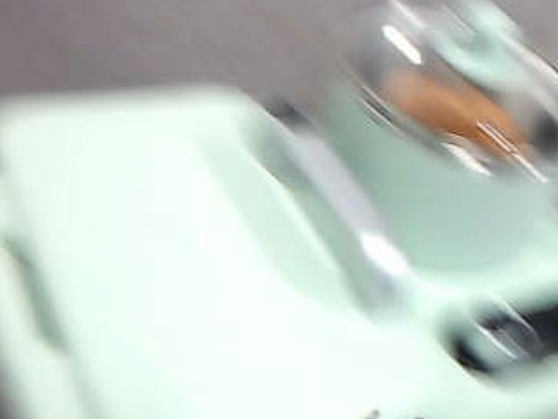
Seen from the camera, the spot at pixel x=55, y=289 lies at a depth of 37.8 cm.
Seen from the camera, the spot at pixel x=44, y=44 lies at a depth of 68.9 cm.
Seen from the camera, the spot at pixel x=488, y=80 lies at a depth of 44.6 cm.
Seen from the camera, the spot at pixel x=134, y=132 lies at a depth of 47.4 cm.
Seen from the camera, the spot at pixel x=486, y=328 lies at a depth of 41.8 cm.
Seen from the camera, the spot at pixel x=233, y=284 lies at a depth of 39.3 cm.
